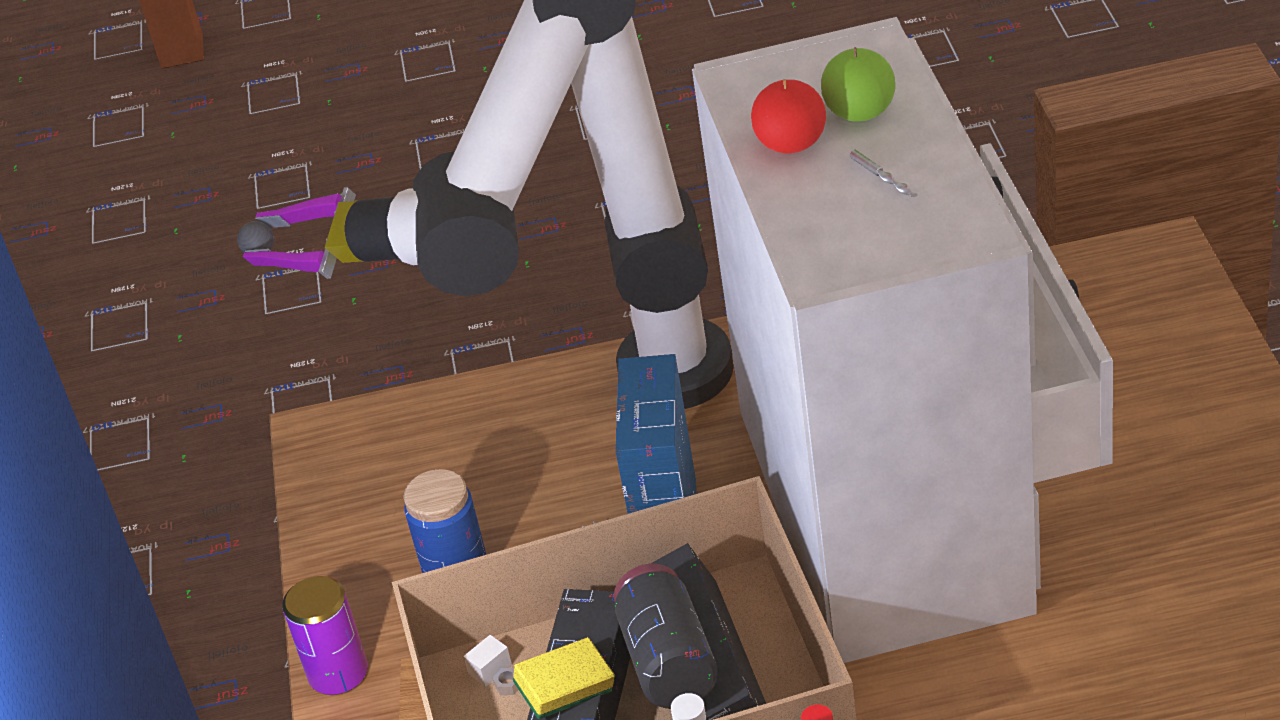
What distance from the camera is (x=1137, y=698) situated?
2319 mm

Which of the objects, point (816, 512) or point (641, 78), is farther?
point (641, 78)

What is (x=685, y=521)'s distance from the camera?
2454 millimetres

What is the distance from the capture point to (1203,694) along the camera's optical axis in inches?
91.02

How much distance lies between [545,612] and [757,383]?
1.096ft

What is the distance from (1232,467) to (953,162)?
0.568 metres

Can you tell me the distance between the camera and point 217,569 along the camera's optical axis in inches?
154.82

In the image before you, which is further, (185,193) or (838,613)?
(185,193)

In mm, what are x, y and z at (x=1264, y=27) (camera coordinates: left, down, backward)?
(-1257, -669, -4675)

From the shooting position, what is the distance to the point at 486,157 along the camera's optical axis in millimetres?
2364

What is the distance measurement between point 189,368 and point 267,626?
70.1cm

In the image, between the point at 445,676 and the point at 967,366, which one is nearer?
the point at 967,366

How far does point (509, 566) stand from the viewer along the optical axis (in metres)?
2.428

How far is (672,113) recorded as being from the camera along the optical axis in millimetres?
4724

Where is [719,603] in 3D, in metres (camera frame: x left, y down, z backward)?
(-0.082, 0.252, -2.404)

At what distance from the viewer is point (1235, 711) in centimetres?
229.1

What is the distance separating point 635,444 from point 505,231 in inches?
10.17

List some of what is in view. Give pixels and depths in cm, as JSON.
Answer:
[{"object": "block", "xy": [487, 660], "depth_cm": 242.5}]
